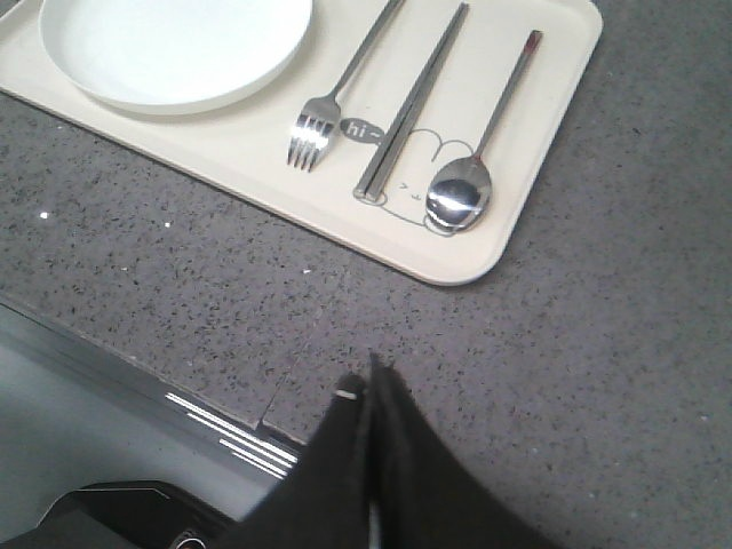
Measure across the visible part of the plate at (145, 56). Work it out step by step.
Real span ≈ 16.2 cm
Opposite edges: (50, 57), (292, 57)
Apparent span = 292 − 50 = 242 px
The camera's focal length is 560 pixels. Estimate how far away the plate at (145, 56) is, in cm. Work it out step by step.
Depth = focal length × real span ÷ apparent span = 560 × 16.2 ÷ 242 = 37.5 cm
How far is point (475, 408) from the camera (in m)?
0.29
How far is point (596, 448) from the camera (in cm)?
27.8
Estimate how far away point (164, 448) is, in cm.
96.3
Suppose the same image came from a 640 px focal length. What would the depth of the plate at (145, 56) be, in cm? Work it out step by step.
Depth = focal length × real span ÷ apparent span = 640 × 16.2 ÷ 242 = 42.8 cm
